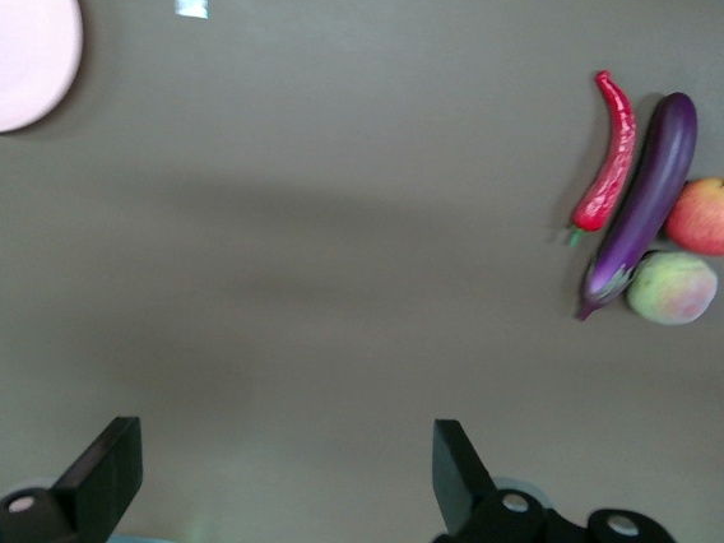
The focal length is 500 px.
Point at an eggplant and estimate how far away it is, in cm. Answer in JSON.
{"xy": [660, 179], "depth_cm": 47.0}
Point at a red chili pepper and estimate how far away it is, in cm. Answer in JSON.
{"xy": [592, 212], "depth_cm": 50.7}
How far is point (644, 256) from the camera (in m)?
0.53
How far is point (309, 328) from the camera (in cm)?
55.4
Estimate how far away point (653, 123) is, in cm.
50.0
